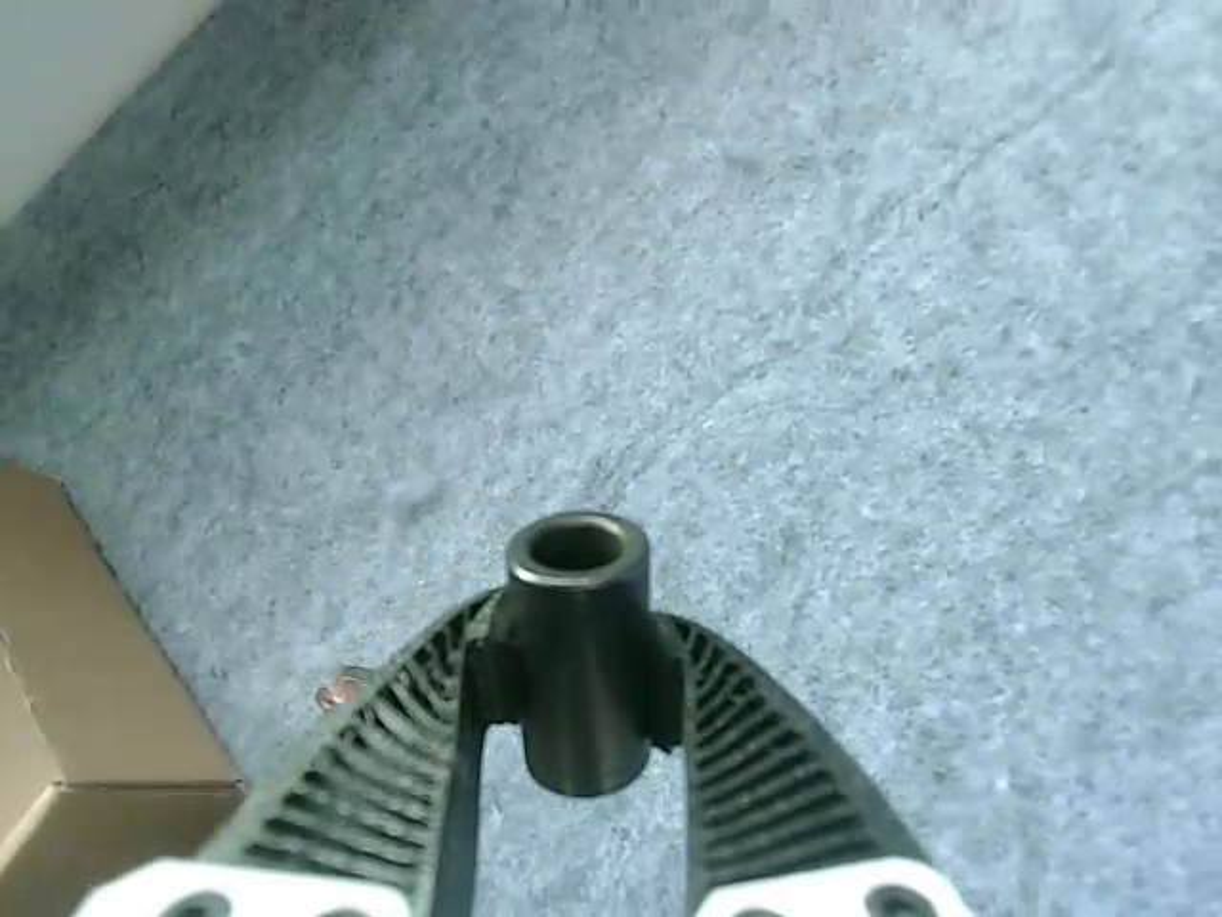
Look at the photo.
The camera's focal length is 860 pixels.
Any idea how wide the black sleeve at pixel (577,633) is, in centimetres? 2.4 centimetres wide.
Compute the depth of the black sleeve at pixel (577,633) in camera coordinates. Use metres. The camera is 0.106 metres from the black sleeve at pixel (577,633).
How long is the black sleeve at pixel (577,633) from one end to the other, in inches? About 1.5 inches, I think.
